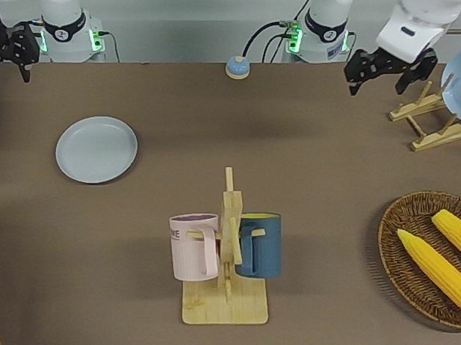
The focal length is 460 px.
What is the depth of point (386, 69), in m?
0.786
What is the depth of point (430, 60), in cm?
78.8
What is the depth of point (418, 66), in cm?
83.2
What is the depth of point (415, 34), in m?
0.673
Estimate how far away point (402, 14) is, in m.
0.685
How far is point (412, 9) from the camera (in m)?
0.668
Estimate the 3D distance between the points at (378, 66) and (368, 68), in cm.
2.5
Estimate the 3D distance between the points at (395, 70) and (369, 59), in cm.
6.1
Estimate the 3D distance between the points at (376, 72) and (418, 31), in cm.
13.0
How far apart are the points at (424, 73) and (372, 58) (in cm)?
11.5
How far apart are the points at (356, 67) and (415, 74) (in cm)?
13.1
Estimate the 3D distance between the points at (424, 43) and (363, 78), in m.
0.153
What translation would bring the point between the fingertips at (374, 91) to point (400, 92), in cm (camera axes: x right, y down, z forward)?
4.6, 0.3, -0.9
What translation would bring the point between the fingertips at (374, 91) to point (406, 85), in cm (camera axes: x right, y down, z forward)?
4.8, -0.8, -2.7
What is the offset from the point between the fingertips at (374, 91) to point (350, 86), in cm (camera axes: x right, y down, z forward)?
-5.4, -0.7, -2.3
